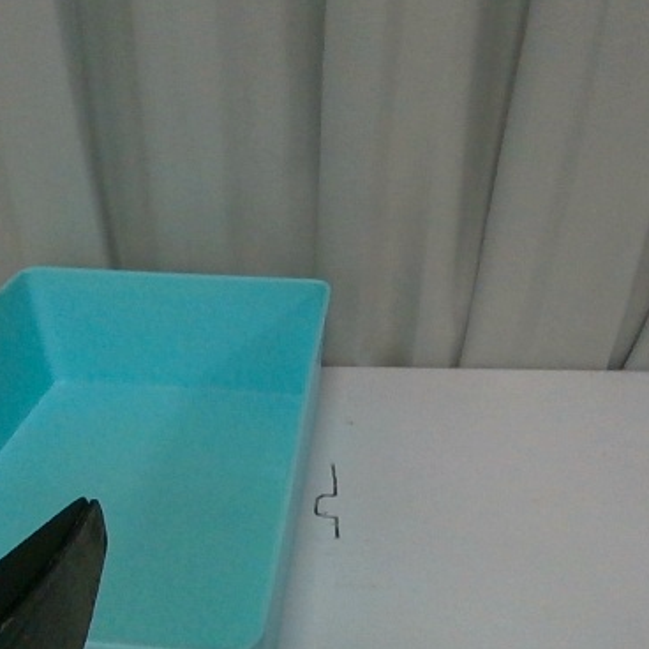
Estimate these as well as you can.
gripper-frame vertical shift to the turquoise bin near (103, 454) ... 0.249 m down.
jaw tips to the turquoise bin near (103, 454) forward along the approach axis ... 0.331 m.
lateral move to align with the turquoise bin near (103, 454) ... 0.162 m to the left.
